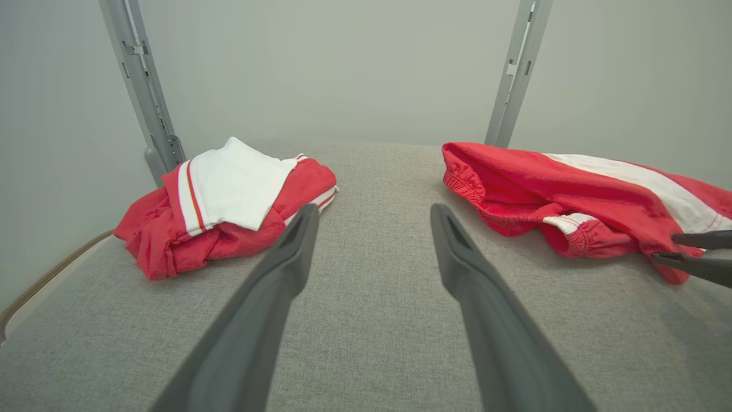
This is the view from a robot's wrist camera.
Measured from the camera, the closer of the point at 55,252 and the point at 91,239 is the point at 55,252.
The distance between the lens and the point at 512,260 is 10.7 in.
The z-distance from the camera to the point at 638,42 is 26.1 in.
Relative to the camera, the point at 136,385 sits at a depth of 7.2 in.
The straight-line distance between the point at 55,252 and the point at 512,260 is 30.8 in.
